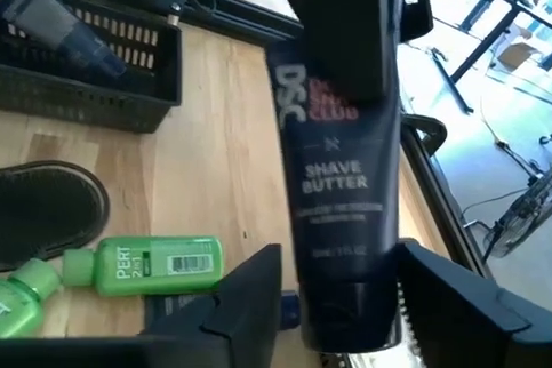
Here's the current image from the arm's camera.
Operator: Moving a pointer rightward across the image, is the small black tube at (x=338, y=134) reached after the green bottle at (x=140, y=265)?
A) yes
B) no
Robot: A
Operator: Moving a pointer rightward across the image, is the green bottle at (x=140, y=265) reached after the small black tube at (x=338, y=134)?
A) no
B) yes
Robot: A
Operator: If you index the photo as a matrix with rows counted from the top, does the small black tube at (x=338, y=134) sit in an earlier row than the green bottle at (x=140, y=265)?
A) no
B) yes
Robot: B
